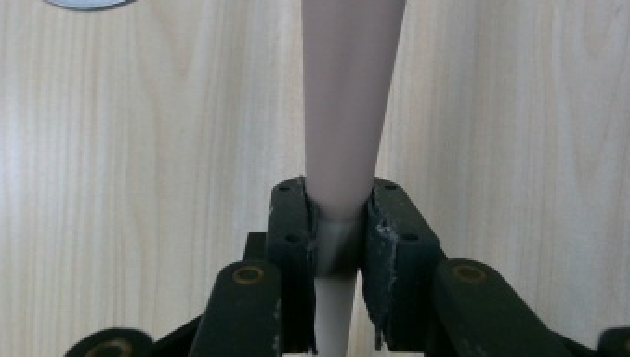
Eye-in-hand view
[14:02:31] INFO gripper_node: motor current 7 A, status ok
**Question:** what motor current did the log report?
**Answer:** the log reported a motor current of 7 A.

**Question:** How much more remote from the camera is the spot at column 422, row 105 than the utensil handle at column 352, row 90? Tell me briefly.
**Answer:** Around 110mm deeper.

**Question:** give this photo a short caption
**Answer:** gripper holding a pale rod

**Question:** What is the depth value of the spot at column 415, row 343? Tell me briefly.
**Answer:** Roughly 82mm from the viewpoint.

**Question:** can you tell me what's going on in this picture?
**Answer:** a black robotic gripper is holding a long pale pinkish-beige handle or rod above a light wood-grain surface, with the edge of a shiny round object at the top left.

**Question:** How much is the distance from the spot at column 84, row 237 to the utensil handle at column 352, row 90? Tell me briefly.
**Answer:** Best guess: 194mm.

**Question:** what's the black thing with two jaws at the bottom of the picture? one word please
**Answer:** gripper

